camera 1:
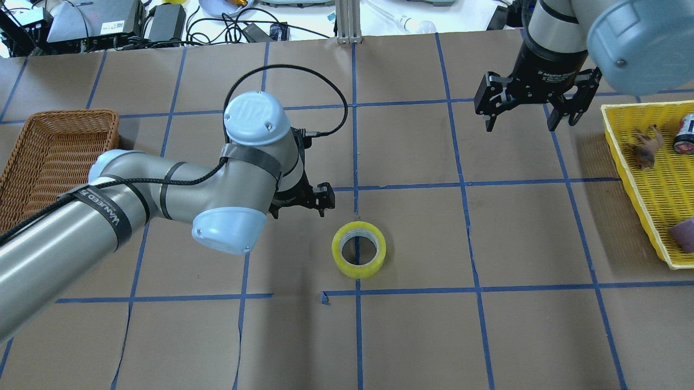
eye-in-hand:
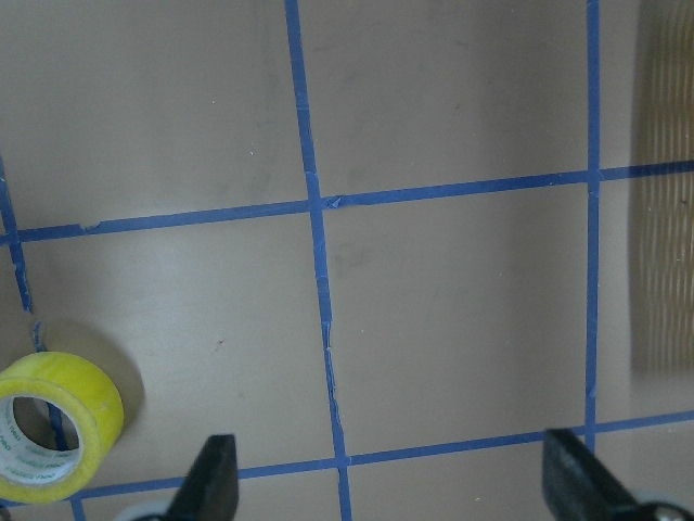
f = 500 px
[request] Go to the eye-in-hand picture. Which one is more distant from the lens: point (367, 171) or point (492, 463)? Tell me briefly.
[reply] For point (367, 171) versus point (492, 463), the deeper object is point (492, 463).
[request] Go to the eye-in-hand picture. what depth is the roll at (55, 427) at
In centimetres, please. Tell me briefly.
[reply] Looking through the camera, the roll at (55, 427) is about 44.6 centimetres away.
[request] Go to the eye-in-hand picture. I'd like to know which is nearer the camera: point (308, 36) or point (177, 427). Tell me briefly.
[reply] Depth-wise, of point (308, 36) and point (177, 427), the nearer is point (308, 36).
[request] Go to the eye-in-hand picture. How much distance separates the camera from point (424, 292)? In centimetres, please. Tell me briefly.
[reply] The z-distance from the camera to point (424, 292) is 43.9 centimetres.
